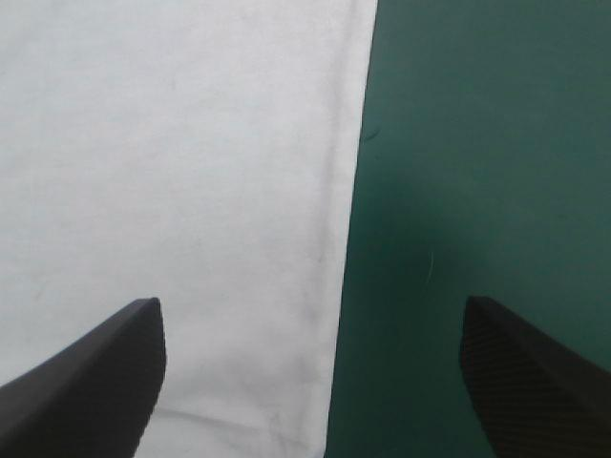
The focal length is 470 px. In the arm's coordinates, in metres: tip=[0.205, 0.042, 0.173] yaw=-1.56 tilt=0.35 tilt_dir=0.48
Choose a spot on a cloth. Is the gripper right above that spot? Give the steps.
Cloth: at (179, 135)
Where the gripper would land: (341, 264)
Offset right in the image ≈ -0.080 m
Offset up in the image ≈ 0.060 m
Image right, in the arm's axes = (cos(yaw), sin(yaw)) = (cos(-1.56), sin(-1.56)) = (0.011, -1.000)
Image up, in the arm's axes = (-sin(yaw), cos(yaw)) = (1.000, 0.011)
Move = offset right · image right + offset up · image up = -0.080 · (0.011, -1.000) + 0.060 · (1.000, 0.011) = (0.059, 0.081) m
Goal = tip + move = (0.205, 0.042) + (0.059, 0.081) = (0.264, 0.123) m
Length of the move = √(0.059² + 0.081²) = 0.100 m
Lined up (within 0.02 m)? 0.100 ≥ 0.02, so no
